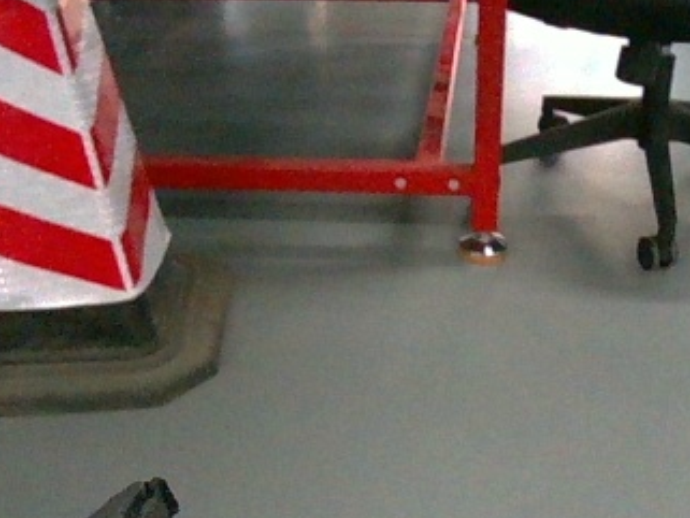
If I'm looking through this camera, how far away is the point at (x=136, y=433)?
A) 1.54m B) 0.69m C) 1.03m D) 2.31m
C

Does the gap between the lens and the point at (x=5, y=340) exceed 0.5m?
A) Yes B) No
A

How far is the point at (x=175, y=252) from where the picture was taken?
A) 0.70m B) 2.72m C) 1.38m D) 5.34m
C

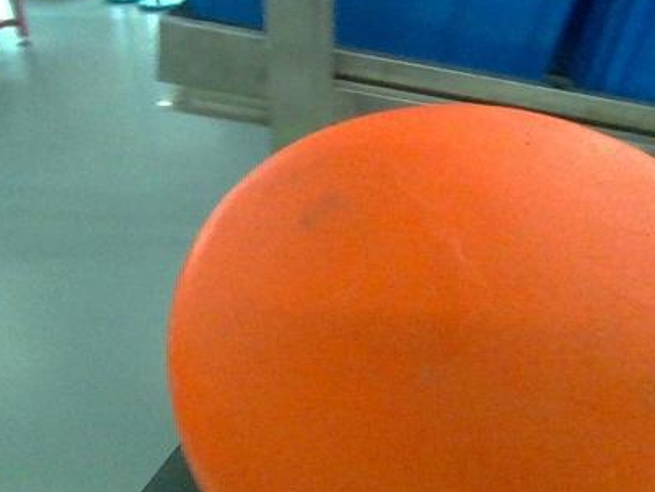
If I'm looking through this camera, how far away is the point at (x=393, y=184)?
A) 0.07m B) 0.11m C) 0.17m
A

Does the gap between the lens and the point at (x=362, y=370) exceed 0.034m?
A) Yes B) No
A

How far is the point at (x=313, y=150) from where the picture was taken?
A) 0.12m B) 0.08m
B

